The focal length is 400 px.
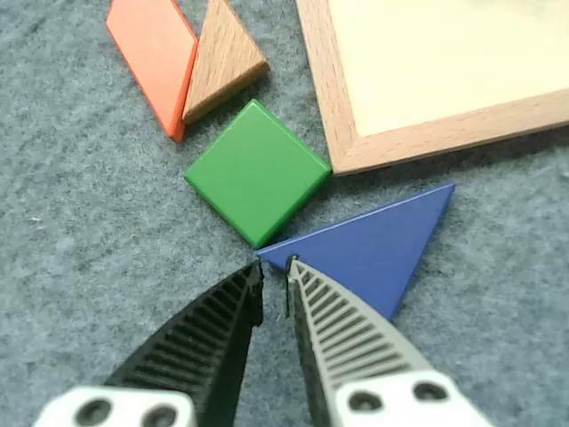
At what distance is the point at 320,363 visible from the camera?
0.083 m

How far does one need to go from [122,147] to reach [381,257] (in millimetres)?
99

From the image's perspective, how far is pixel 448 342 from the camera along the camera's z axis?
12.5cm

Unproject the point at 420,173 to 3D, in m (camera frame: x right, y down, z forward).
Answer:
(0.044, -0.013, 0.130)

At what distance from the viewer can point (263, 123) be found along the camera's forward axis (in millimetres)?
129

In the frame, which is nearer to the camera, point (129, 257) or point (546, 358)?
point (546, 358)

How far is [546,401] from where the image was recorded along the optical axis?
118 mm

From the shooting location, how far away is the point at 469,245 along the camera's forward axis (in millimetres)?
125

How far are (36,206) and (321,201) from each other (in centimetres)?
10.6

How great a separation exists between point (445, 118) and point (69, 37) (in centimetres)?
13.9

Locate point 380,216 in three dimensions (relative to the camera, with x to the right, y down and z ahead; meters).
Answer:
(0.030, 0.001, 0.122)

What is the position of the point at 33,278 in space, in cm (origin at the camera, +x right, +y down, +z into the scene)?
(-9.2, 2.4, 14.9)

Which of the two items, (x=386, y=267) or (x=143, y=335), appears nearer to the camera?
(x=386, y=267)

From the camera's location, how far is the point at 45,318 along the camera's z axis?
14.7 cm

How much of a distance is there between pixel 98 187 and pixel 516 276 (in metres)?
0.143

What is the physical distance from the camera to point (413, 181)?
0.130 metres

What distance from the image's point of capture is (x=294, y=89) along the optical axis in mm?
138

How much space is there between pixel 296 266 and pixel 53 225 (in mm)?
93

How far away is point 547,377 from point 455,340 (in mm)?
27

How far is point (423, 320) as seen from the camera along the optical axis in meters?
0.126

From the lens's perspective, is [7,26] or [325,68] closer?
[325,68]
